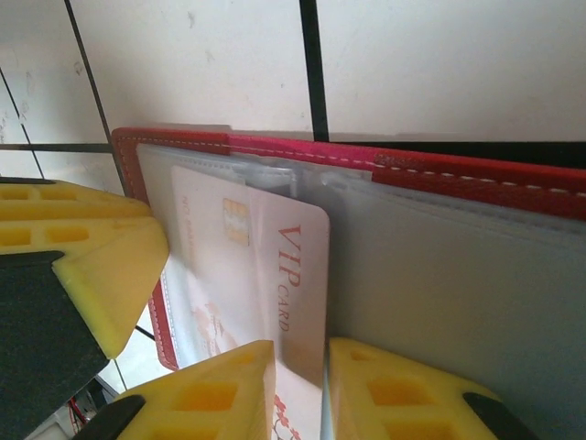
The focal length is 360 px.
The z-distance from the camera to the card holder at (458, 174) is 6.0 centimetres.
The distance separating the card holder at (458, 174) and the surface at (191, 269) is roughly 9.0 centimetres.
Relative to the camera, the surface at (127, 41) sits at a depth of 10.8 centimetres.
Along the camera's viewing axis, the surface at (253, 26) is 7.8 centimetres out.
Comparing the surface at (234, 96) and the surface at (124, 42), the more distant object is the surface at (124, 42).
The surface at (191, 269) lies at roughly 12.1 centimetres from the camera.
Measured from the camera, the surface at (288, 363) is 10.0 centimetres away.
